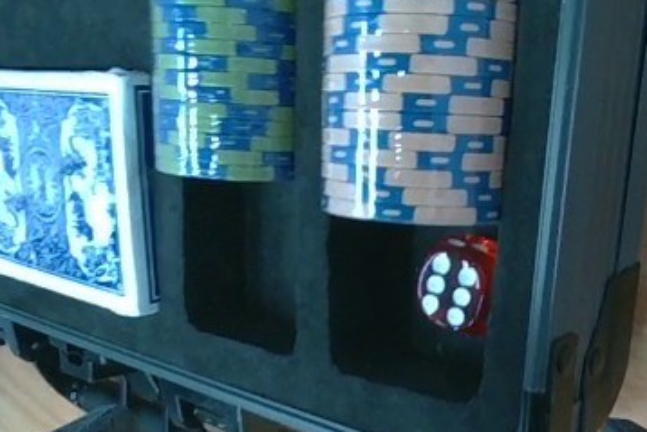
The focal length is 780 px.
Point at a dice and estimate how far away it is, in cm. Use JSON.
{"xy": [452, 291], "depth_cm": 16.5}
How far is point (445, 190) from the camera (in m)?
0.143
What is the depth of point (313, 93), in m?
0.168
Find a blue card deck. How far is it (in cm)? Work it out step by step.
Pixel: (55, 143)
Endpoints: (56, 73), (63, 294)
Apparent size = √((63 - 56)² + (294 - 73)²) = 221 px
True size ≈ 6.4 cm
Distance from the camera = focal length × true size / apparent size = 780 × 6.4 / 221 = 22.6 cm
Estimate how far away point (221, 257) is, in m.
0.213
